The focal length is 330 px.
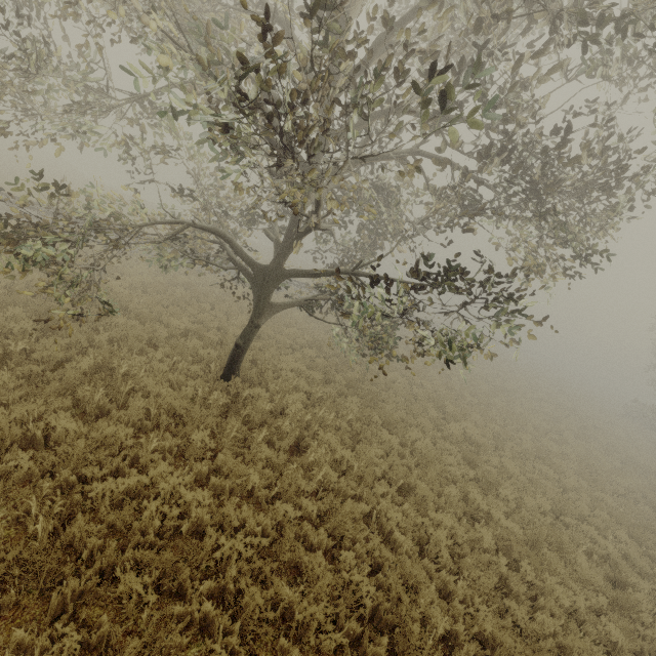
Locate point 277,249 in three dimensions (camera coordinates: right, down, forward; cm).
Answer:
(-142, -220, 920)

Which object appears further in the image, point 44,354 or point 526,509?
point 526,509

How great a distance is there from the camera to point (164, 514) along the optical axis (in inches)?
217

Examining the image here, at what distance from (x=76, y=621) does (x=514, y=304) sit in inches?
301

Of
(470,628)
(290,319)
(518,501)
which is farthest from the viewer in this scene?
(290,319)

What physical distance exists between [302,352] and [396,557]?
9.87m

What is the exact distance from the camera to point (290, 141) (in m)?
4.62

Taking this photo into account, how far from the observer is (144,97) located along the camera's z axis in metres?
8.17

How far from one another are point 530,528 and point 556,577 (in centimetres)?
132

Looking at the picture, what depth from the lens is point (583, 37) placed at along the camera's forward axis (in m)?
4.56

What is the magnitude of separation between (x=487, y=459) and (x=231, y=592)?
10166mm

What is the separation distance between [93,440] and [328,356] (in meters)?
11.1

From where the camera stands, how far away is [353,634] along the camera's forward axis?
4820mm

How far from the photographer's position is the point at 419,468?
9.25 m

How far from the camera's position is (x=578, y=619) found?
22.6 ft

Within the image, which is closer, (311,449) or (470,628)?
(470,628)

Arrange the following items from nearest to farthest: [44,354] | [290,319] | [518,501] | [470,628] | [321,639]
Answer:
[321,639] → [470,628] → [44,354] → [518,501] → [290,319]

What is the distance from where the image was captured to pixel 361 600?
5465 mm

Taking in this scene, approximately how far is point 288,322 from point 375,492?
34.0 feet

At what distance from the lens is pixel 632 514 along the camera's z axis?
39.8 feet

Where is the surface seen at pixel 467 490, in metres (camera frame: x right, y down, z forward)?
(3.80, 4.42, 8.91)

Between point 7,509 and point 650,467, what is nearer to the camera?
point 7,509

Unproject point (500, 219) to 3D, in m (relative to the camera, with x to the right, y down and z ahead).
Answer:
(4.53, -2.83, 8.59)
